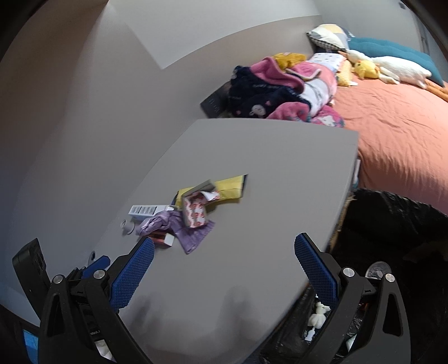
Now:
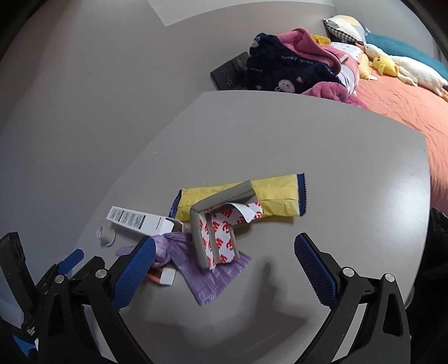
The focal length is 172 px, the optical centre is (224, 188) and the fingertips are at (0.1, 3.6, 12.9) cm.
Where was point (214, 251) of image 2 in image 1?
[194, 219]
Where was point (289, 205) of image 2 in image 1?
[235, 192]
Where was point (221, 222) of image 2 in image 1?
[198, 203]
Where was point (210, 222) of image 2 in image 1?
[192, 204]
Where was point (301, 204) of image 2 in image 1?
[242, 191]
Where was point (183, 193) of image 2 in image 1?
[179, 192]
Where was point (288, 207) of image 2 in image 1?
[235, 193]
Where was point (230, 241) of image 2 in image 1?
[202, 213]
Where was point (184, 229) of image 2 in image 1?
[178, 208]
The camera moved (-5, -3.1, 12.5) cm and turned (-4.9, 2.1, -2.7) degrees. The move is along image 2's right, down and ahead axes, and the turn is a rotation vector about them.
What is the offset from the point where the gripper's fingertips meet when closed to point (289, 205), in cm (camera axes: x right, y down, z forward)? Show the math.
In image 1: (235, 192)
Lens distortion: small
With the camera's turn undone = (235, 192) rotated by (4.9, -2.1, 2.7) degrees = (229, 178)
Shift in x = 229 − 289 = -60 px
Pixels from centre = 229 − 224 = 5 px
Depth = (focal length × move right − pixels from centre × move ahead) ÷ shift = (172 × (-5) − 5 × 12.5) ÷ (-60) = (-860 − 62.5) ÷ (-60) = -922.5 ÷ (-60) = 15.4 cm
Right of the camera ≈ 6.1 cm
Down from the camera ≈ 1.6 cm
From the fingertips = (right, down, depth) − fingertips = (6.1, 1.6, 15.4) − (0.1, 3.6, 12.9) = (6.0, -2.0, 2.5) cm
Would the fingertips close on that exact spot? no
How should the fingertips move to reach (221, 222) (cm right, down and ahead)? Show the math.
In image 1: (198, 203)
Lens distortion: small
With the camera's turn undone = (198, 203) rotated by (4.9, -2.1, 2.7) degrees = (191, 187)
Shift in y = 187 − 222 = -35 px
Pixels from centre = 187 − 188 = -1 px
Depth = (focal length × move down − pixels from centre × move ahead) ÷ shift = (172 × (-3.1) − (-1) × 12.5) ÷ (-35) = (-533.2 − (-12.5)) ÷ (-35) = -520.7 ÷ (-35) = 14.9 cm
Right of the camera = (x − centre x) × depth ÷ focal length = (221 − 224) × 14.9 ÷ 172 = -0.3 cm
Down from the camera = (y − centre y) × depth ÷ focal length = (222 − 188) × 14.9 ÷ 172 = 2.9 cm
From the fingertips = (right, down, depth) − fingertips = (-0.3, 2.9, 14.9) − (0.1, 3.6, 12.9) = (-0.4, -0.7, 2.0) cm
Would the fingertips close on that exact spot? no
